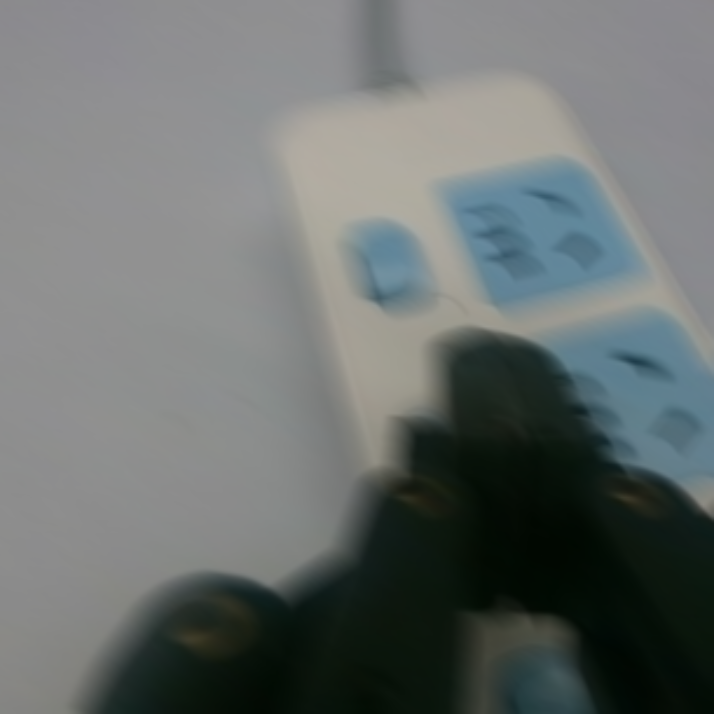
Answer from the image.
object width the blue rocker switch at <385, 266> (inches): 0.5
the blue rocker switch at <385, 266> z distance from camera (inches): 5.0
